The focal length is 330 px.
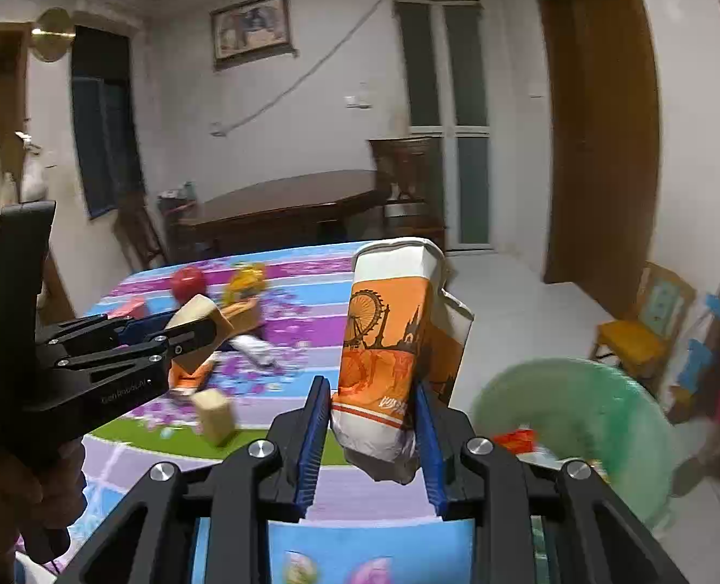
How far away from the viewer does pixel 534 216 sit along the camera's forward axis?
6.339ft

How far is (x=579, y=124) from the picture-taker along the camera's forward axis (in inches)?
56.13

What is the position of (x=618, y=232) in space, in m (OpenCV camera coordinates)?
(1.330, -0.327, 1.321)

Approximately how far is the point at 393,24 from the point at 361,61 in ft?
1.21

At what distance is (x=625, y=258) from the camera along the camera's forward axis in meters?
1.29

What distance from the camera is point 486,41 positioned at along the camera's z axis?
67.41 inches

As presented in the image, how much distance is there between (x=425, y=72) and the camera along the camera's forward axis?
188.6 cm

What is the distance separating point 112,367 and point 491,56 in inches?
101.45

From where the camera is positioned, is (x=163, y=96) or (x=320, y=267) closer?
(x=320, y=267)

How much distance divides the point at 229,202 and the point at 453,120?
158.4 centimetres

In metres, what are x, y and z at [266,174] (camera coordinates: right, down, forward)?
(-0.660, -0.831, 2.168)

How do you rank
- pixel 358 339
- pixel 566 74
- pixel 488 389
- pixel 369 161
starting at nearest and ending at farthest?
pixel 358 339, pixel 488 389, pixel 566 74, pixel 369 161

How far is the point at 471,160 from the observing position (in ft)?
7.11

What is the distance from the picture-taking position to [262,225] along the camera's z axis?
1.21 meters

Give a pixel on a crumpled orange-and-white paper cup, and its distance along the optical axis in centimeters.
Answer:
(391, 349), 11.1 centimeters

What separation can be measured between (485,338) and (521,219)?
44.82 inches

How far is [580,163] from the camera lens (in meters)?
1.53

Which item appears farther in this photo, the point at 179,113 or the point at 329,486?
the point at 179,113
